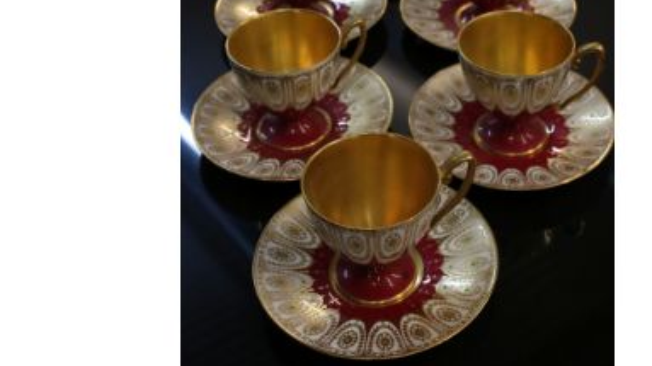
How far back from the lens is the gold cup interior seen at (370, 181) in centimeters? A rough figure will do.

Close to 65 cm.

How far back from the lens is the cup foot seen at (377, 280) in centimeters? A rough figure will do.

Close to 61 cm.

How far back from the lens is the white and gold saucer seen at (375, 325) in centimeters? A rough figure will do.

Close to 60 cm.

How far back from the lens is the cup and saucer set seen at (337, 114) in centimeters? A rough figure will do.

Close to 72 cm.

How far back from the lens is the gold cup handle seen at (446, 181) in centimeters? A rough figure will do.

Close to 63 cm.

How far back from the lens is the point at (332, 291) in centimeters? A rough figure will do.

Close to 62 cm.

camera to the point at (453, 254) distance pls
[centimeters] A rough figure will do.

It's roughly 63 cm from the lens.

How far is the point at (453, 254) from the cup foot seen at (377, 280) in centimeters? A rough figure will do.

About 4 cm.

